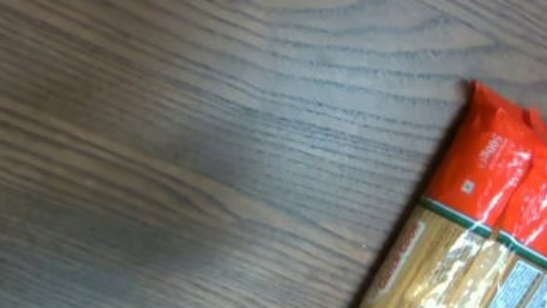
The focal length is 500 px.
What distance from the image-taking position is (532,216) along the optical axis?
0.253 metres

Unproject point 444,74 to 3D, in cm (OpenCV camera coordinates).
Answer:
(9.0, -4.1, 27.7)

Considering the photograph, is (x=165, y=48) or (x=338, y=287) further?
(x=338, y=287)

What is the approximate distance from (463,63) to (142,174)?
179 mm

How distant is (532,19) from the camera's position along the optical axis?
282mm

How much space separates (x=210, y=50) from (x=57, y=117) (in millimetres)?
83

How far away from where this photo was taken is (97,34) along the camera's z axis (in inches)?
9.60

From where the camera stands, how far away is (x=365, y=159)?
0.274 m

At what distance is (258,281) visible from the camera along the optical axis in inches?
10.64

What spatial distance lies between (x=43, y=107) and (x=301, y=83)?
13.0 cm

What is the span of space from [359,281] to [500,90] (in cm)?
12.9

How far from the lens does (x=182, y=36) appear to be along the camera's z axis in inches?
9.88

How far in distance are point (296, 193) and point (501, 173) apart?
10.1 centimetres

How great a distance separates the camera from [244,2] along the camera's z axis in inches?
10.03

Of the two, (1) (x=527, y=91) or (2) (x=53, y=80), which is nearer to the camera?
(2) (x=53, y=80)

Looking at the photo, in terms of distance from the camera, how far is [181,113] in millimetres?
254

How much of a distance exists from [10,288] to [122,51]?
0.447 ft

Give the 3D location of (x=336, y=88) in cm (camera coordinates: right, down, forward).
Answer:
(3.2, -3.3, 26.7)

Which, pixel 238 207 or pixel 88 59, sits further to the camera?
pixel 238 207

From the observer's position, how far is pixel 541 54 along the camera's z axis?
285 mm

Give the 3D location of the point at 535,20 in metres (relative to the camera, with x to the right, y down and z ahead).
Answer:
(0.139, -0.070, 0.283)

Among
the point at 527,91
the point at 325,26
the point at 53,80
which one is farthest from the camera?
the point at 527,91

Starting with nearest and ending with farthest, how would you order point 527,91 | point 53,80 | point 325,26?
point 53,80, point 325,26, point 527,91
